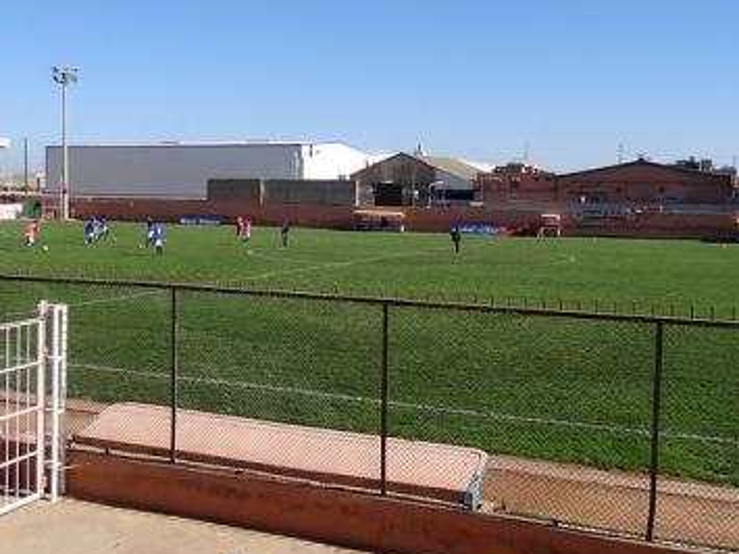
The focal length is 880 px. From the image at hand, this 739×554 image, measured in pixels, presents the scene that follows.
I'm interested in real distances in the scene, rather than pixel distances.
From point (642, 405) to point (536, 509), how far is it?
16.1 feet

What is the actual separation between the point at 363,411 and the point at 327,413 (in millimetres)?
505

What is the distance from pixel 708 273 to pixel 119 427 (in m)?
30.7

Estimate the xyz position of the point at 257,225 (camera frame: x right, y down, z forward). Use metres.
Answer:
(-9.73, -4.43, 76.27)

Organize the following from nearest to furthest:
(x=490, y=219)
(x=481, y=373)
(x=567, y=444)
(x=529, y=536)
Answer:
(x=529, y=536), (x=567, y=444), (x=481, y=373), (x=490, y=219)

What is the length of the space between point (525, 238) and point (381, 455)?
5529cm

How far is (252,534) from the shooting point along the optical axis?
27.6 ft

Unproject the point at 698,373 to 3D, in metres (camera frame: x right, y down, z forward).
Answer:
(5.71, 1.68, 15.33)

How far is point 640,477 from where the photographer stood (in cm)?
990

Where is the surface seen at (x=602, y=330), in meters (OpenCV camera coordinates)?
(5.28, 1.20, 19.95)

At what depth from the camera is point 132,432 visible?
9.93 m

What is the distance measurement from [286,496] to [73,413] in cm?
502

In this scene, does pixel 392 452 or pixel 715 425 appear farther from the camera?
pixel 715 425

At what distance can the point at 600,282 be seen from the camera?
31.5m

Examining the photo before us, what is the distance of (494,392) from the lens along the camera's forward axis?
1389 centimetres

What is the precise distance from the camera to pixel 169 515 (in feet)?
29.0

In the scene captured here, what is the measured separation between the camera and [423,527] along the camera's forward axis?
7.92m

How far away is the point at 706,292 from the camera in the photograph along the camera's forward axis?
2853 cm

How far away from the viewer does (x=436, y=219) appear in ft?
241

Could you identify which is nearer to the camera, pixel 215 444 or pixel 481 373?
pixel 215 444

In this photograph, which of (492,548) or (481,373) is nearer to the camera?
(492,548)

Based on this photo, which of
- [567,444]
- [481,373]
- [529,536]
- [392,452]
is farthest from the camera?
[481,373]

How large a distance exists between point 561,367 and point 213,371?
20.2 feet
